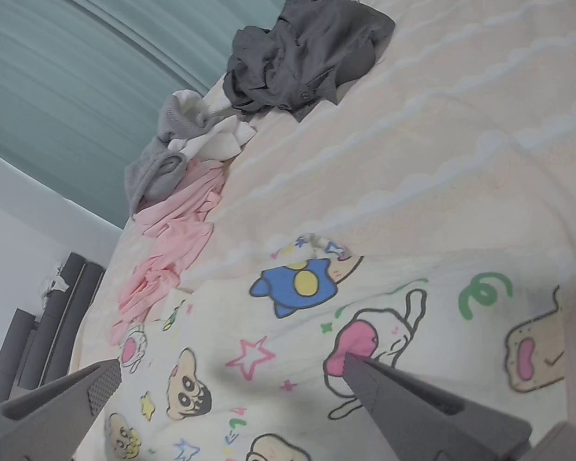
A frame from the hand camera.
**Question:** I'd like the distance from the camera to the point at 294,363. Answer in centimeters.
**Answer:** The camera is separated from the point at 294,363 by 10.2 centimeters.

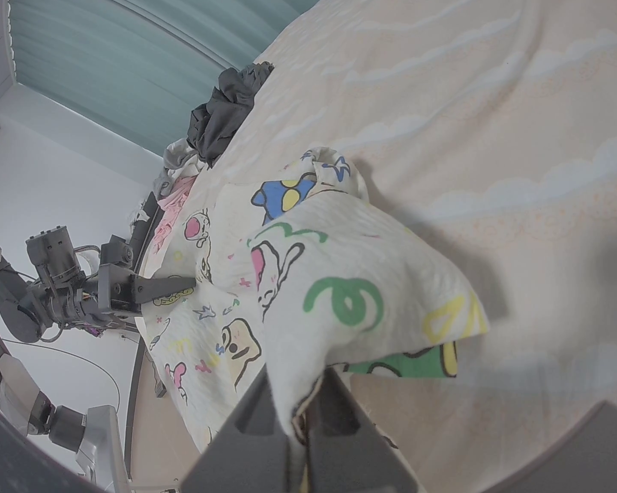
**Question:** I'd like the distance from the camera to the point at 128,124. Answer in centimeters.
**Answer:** The camera is separated from the point at 128,124 by 170.0 centimeters.

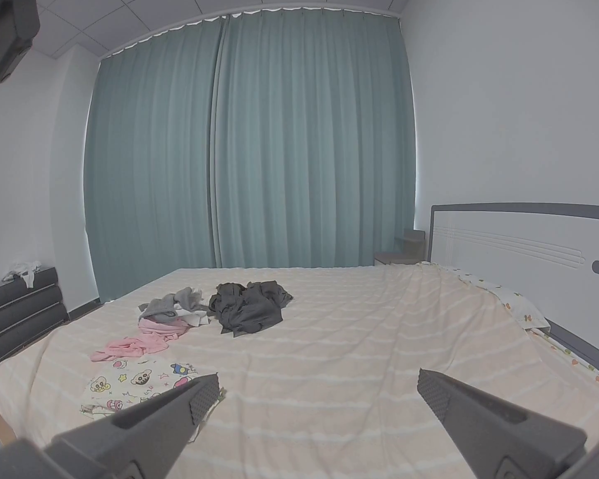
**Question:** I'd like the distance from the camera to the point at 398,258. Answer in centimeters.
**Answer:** The camera is separated from the point at 398,258 by 160.0 centimeters.

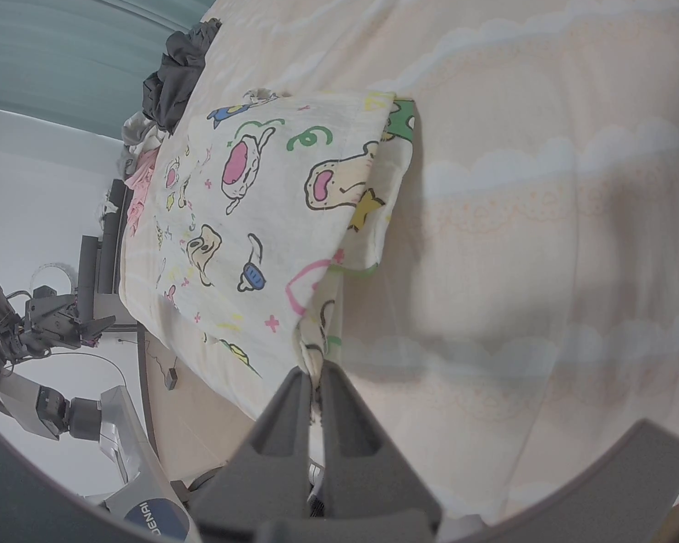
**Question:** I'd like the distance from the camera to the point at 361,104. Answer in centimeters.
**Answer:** The camera is separated from the point at 361,104 by 9.2 centimeters.

